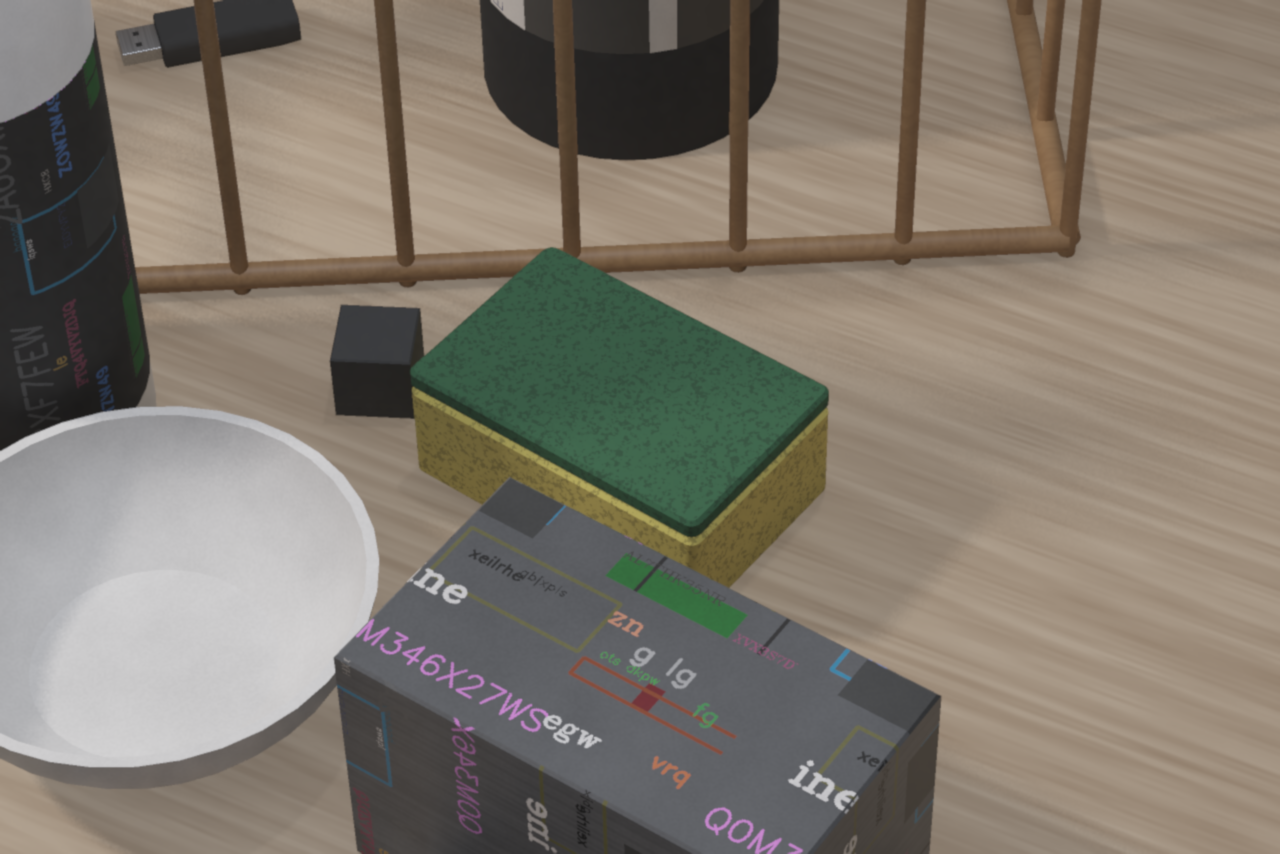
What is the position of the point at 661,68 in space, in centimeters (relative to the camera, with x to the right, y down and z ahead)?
(0.6, -10.1, 96.8)

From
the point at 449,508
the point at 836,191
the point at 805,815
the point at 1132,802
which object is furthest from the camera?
the point at 836,191

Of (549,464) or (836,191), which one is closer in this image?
(549,464)

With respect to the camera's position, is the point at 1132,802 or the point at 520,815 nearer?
the point at 520,815

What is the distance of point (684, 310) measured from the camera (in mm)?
948

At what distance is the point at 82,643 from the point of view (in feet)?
2.83

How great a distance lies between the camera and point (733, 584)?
87.8 cm

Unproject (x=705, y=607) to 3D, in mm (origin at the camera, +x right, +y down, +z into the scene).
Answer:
(15, 41, 775)

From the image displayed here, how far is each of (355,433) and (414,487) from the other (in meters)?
0.03

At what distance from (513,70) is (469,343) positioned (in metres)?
0.13

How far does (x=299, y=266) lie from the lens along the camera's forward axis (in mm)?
950

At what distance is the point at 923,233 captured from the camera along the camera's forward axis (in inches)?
37.62

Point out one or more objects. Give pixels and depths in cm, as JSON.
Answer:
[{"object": "sponge", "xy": [623, 416], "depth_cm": 86.7}, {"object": "bowl", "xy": [170, 593], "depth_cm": 87.3}]

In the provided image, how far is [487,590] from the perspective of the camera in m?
0.78

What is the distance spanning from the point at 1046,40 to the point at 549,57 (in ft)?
0.46

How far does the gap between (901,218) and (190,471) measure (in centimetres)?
21.1

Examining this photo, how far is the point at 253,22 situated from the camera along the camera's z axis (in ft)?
3.35

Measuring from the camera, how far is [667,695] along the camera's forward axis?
75.8 centimetres
